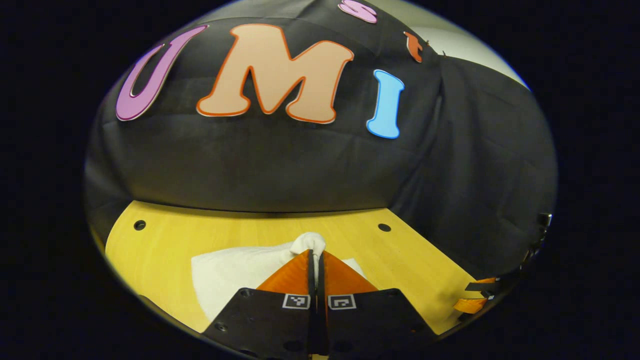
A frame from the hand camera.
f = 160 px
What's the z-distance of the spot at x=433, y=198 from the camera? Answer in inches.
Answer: Estimated at 26.0 inches.
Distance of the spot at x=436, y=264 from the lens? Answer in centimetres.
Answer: I'd estimate 34.3 centimetres.
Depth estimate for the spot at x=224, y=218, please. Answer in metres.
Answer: Approximately 0.457 metres.
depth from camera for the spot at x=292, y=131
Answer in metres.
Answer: Somewhere near 0.368 metres.
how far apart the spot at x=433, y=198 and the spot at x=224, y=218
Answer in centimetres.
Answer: 91.9 centimetres
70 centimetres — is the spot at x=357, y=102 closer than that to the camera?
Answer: yes
